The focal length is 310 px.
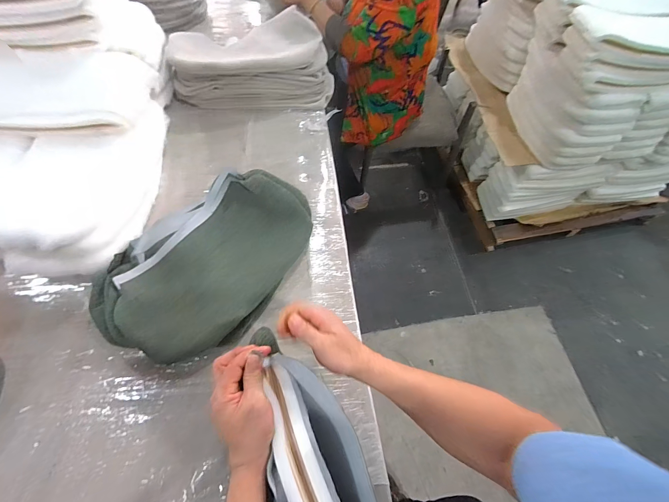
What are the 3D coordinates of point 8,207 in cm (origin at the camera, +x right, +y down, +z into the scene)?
(-63.8, -8.5, 59.9)

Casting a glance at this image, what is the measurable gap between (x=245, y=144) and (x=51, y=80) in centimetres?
46.3

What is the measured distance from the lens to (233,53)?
920mm

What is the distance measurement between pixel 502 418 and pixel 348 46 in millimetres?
1158

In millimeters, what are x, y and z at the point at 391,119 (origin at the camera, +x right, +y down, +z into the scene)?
(241, -552, 1280)

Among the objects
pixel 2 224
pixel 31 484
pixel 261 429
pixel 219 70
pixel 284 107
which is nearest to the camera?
pixel 261 429

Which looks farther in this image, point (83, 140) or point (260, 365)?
point (83, 140)

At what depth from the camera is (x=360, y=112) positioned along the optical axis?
1.268 m

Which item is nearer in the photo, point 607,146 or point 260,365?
point 260,365

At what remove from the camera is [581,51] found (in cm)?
93.6

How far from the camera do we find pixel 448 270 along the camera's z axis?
1.492 metres

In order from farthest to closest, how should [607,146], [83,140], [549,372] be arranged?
[549,372] → [607,146] → [83,140]

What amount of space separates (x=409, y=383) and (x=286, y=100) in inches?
34.85

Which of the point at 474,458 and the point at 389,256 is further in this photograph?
the point at 389,256

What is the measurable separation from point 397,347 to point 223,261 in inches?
35.21

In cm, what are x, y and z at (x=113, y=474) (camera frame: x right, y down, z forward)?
(-39.1, 39.5, 53.9)

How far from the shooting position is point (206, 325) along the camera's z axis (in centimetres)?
62.3

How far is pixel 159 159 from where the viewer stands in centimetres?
82.0

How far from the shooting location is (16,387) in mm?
588

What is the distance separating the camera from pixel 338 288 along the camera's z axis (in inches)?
28.25

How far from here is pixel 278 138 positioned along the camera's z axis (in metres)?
0.906

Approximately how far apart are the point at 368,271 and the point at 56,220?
1.132 metres

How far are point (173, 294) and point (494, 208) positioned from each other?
56.86 inches
